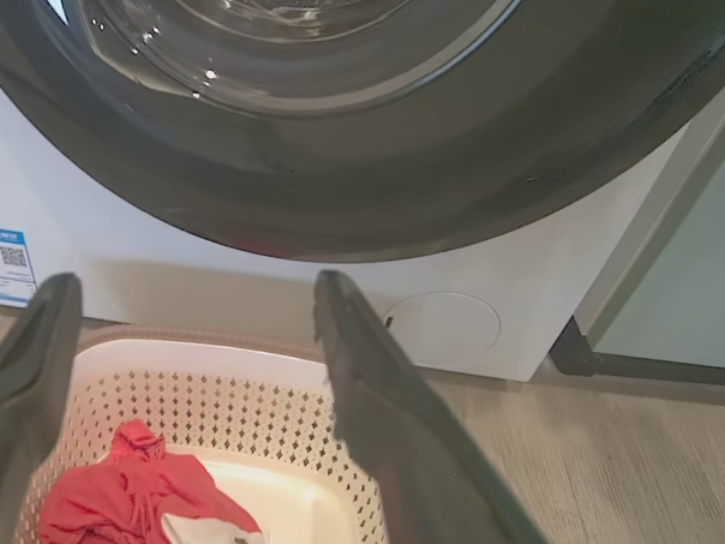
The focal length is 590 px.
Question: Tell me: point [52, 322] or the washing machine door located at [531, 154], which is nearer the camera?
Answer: point [52, 322]

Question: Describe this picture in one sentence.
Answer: A gripper's two dark fingers reach towards a cream basket holding red and white fabric, in front of a white washing machine with a large dark round door.

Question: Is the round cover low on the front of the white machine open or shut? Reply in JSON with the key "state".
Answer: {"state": "shut"}

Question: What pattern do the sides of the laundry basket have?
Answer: rows of small holes

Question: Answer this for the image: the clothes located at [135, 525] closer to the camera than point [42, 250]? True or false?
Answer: true

